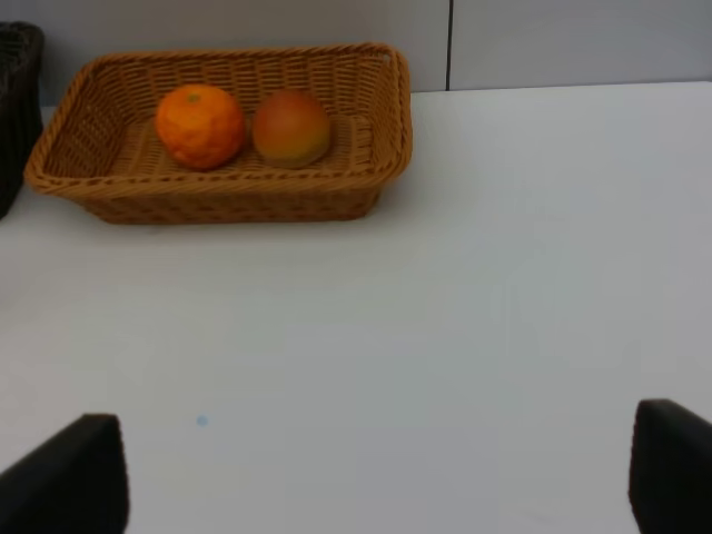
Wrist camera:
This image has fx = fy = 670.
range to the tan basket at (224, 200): 53 cm.
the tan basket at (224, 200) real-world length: 30 cm.
